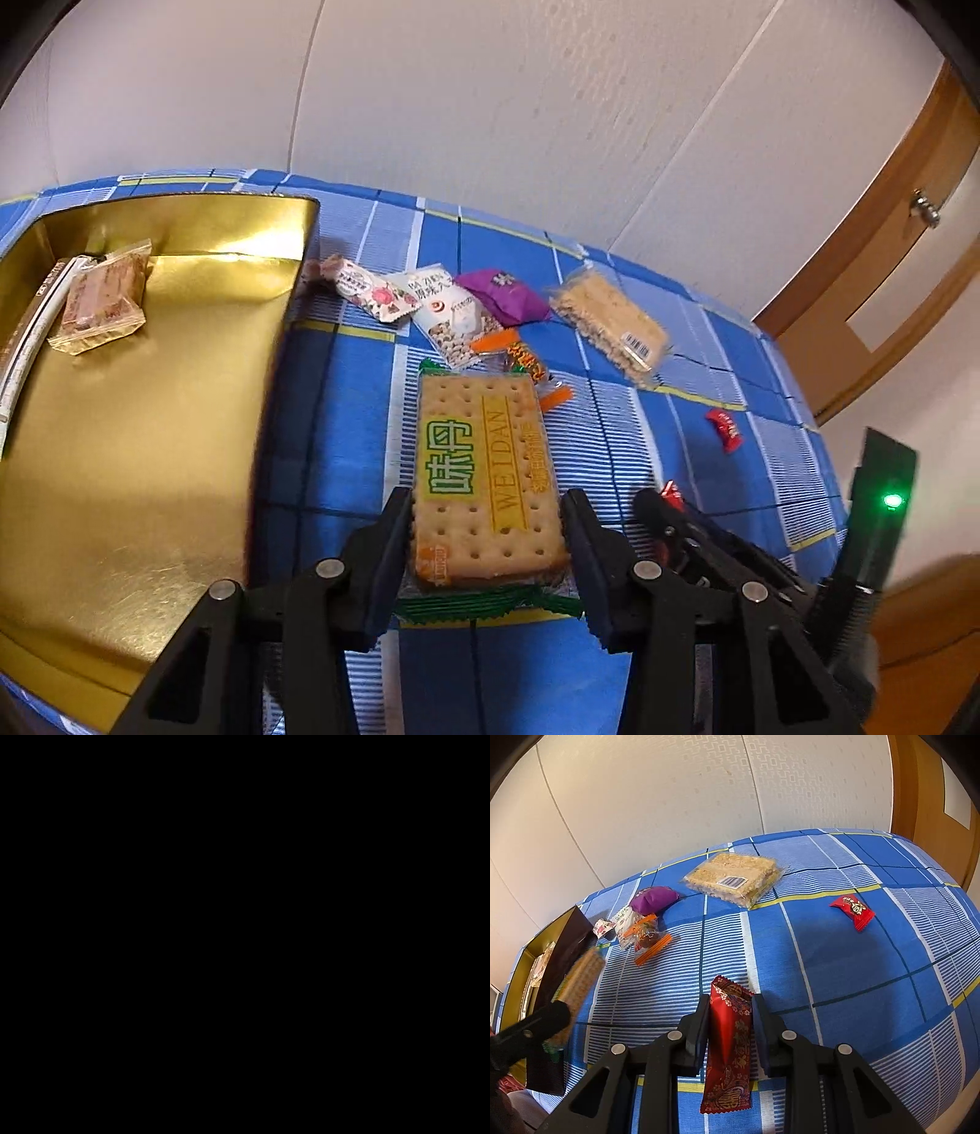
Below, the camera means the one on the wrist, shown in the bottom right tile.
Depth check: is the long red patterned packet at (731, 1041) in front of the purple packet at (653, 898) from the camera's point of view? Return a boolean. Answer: true
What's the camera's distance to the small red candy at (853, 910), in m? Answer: about 0.14 meters
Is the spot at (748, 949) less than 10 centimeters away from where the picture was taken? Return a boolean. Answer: false
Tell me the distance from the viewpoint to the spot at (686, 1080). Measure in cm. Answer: about 11 centimeters
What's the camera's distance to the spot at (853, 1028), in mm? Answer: about 100 millimeters
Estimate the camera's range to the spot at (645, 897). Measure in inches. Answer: about 8 inches
